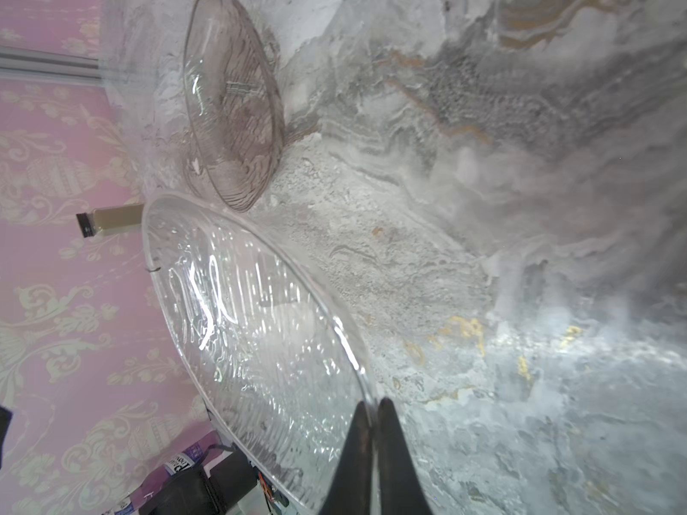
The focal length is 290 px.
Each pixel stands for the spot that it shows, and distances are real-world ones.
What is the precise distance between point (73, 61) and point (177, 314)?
0.783 metres

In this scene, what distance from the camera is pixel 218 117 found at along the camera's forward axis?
0.295m

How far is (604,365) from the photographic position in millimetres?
104

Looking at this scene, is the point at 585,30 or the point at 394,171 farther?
the point at 394,171

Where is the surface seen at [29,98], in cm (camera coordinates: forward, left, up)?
(63.9, 61.8, 29.7)

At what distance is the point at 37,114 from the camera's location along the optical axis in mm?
644

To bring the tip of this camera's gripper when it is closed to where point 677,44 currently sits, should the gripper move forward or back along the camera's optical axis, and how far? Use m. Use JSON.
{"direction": "back", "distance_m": 0.024}

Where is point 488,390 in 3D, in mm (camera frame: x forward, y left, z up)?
(147, -77, -66)

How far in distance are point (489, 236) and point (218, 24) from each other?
0.889ft

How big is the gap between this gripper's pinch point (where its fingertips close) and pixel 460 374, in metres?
0.086

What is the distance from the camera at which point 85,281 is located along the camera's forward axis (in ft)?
2.176

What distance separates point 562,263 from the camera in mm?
106

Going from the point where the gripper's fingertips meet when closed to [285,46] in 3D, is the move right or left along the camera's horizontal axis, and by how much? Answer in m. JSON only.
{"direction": "left", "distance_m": 0.047}

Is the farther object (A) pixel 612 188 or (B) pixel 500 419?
(B) pixel 500 419

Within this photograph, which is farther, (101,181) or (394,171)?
(101,181)

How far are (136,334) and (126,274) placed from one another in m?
0.128

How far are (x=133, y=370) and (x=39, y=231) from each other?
0.315 m

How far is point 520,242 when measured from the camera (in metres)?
0.116

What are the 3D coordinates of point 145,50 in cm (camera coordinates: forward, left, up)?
(40.3, 25.6, 25.4)

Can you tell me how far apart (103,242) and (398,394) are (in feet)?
2.440

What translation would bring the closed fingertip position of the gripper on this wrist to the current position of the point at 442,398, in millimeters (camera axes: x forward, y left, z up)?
(78, -52, -32)

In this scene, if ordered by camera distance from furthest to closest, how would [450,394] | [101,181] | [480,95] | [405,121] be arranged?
[101,181] → [450,394] → [405,121] → [480,95]

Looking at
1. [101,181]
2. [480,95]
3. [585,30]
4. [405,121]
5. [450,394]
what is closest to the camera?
[585,30]

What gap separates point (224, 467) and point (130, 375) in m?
0.352

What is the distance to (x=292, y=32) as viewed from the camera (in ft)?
0.613

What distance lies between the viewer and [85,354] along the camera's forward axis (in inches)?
25.69

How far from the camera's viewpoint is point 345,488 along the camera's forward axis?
6.2 centimetres
